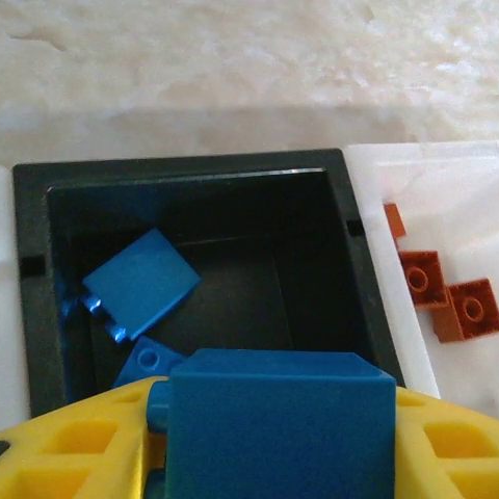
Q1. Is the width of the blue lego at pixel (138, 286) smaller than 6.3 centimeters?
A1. Yes.

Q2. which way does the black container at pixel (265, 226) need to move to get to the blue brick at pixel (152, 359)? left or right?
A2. left

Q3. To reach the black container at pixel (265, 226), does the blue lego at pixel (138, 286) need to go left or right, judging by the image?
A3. right

